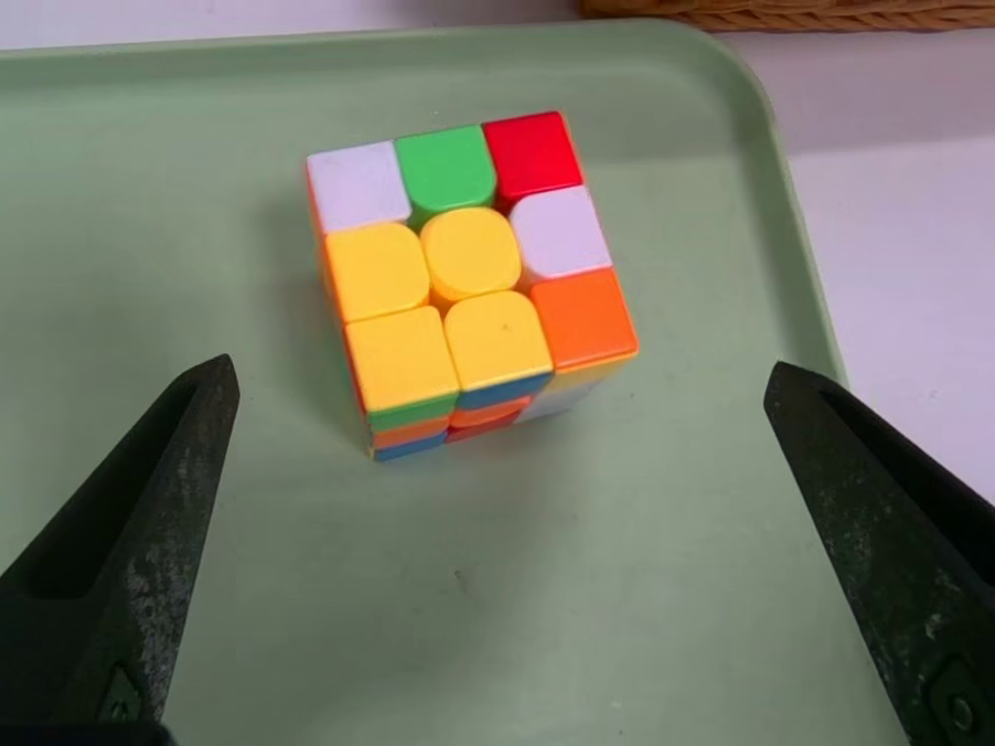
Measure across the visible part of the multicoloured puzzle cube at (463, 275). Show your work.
Real size ≈ 5.6 cm
Opposite edges: (333, 312), (603, 236)
Apparent size = √((603 − 333)² + (312 − 236)²) = 280 px
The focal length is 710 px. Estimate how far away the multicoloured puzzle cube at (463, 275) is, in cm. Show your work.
Depth = focal length × real size / apparent size = 710 × 5.6 / 280 = 14.2 cm
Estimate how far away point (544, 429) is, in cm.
19.2
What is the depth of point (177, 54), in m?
0.200
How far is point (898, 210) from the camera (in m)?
0.223
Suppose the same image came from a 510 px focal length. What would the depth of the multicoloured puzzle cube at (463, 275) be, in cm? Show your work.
Depth = focal length × real size / apparent size = 510 × 5.6 / 280 = 10.2 cm
